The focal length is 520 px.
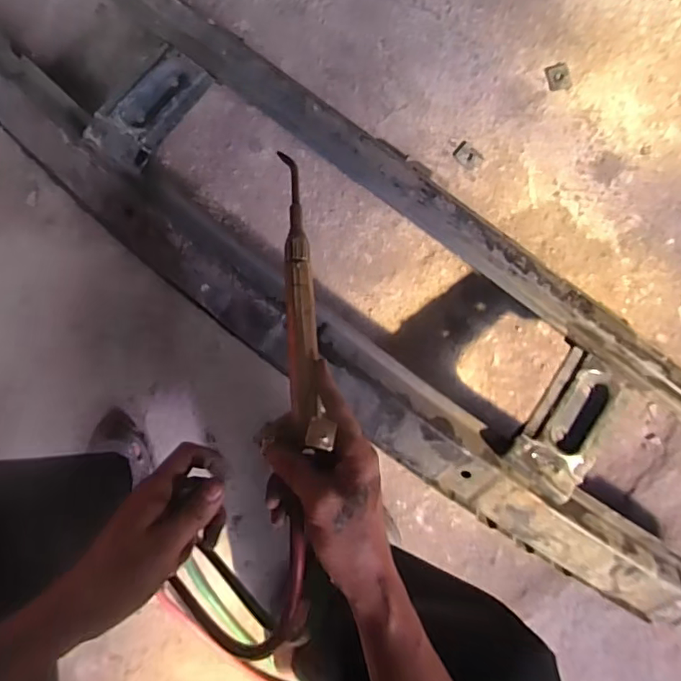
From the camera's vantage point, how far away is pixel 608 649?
0.905m

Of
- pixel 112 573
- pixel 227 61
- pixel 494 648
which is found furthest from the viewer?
pixel 227 61

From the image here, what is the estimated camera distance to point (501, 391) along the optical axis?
859 mm

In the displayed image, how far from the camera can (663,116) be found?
78.2cm

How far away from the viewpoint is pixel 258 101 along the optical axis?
2.291 ft

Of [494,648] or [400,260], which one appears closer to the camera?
[494,648]

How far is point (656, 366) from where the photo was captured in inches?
29.26

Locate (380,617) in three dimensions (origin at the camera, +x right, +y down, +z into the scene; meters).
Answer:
(0.025, 0.184, 0.412)

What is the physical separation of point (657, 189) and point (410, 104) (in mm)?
392

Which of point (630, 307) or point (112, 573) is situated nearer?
point (112, 573)

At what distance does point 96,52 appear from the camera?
28.23 inches

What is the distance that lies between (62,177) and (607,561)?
0.872 meters

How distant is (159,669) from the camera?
3.016ft

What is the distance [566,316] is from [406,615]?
0.464m

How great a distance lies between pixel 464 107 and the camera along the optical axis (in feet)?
2.514

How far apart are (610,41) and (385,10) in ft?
1.121

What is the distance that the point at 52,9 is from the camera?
28.25 inches

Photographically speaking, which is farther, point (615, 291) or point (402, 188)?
point (615, 291)

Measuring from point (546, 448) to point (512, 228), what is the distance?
31.7 centimetres

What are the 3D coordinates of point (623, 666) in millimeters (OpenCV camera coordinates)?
(405, 455, 907)

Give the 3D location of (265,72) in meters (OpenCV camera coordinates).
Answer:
(-0.106, -0.382, 0.676)

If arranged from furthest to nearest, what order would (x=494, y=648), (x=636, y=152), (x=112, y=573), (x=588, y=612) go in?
(x=588, y=612) → (x=636, y=152) → (x=494, y=648) → (x=112, y=573)

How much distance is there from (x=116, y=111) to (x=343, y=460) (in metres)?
0.527
